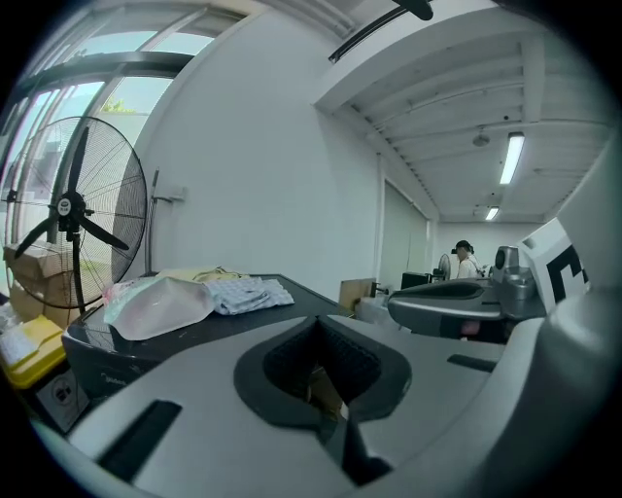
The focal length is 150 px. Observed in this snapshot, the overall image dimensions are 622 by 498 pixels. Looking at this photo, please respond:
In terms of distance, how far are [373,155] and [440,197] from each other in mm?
2988

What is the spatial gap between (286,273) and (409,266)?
10.723 feet

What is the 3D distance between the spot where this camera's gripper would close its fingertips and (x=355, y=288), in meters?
1.489

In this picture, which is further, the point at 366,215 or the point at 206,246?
the point at 366,215

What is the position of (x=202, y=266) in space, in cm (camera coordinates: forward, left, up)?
(69.0, 60.5, -11.1)

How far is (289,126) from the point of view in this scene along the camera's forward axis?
921 millimetres

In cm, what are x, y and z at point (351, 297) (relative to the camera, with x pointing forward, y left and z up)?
(145.8, -39.4, -52.4)

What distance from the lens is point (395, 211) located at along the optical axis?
2391 mm

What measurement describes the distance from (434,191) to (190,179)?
4.331m

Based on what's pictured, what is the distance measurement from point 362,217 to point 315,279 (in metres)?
0.862

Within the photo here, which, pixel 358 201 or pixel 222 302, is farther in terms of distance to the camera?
pixel 358 201

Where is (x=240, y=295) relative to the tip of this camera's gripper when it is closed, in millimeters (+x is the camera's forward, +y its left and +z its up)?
(199, 175, -58)

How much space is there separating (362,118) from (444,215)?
4798 millimetres

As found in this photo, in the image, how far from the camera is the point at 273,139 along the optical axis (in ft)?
2.839

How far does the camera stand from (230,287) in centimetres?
34.6

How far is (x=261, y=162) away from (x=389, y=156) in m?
1.877

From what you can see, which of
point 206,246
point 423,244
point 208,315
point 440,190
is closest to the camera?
point 208,315

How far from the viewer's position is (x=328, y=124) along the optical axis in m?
1.153

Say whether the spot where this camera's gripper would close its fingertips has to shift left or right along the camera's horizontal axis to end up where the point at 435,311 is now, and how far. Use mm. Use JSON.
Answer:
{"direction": "right", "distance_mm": 83}

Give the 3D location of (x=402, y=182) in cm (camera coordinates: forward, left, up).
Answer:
(235.9, -165.9, 119.7)

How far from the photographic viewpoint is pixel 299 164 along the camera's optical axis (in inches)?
39.85

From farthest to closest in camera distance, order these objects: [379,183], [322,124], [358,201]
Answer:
[379,183], [358,201], [322,124]

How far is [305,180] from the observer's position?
1.057 meters

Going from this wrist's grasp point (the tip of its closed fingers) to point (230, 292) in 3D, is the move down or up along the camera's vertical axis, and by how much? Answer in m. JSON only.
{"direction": "down", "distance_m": 0.055}

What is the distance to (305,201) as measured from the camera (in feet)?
3.518

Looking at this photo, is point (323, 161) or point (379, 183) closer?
point (323, 161)

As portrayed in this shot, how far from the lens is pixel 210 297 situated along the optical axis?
0.790 ft
